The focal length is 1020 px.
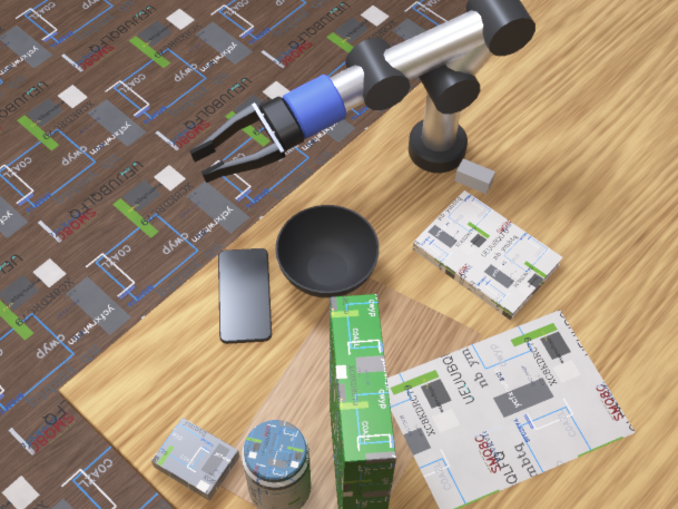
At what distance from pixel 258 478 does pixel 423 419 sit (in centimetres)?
28.7

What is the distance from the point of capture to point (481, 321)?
1500 millimetres

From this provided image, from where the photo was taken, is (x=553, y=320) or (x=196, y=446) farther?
(x=553, y=320)

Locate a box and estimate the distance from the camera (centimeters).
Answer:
(195,459), 135.4 centimeters

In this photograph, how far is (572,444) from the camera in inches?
55.03

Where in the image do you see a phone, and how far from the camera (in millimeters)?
(244, 296), 1508 millimeters

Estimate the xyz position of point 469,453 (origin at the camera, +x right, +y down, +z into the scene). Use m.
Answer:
(0.178, 0.273, 1.390)

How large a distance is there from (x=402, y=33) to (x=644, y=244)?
1.227m

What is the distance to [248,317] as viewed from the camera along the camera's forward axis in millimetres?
1490

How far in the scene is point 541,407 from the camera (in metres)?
1.427

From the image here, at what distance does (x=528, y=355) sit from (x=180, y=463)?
51.5 cm

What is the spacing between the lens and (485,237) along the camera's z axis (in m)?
1.551

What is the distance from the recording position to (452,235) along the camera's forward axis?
5.094 ft

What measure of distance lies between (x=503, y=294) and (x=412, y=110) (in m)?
0.382

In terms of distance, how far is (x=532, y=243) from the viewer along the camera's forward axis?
154.6cm

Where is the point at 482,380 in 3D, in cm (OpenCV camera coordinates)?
(20.4, 17.9, 144.8)

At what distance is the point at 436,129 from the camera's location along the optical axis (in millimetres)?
1574
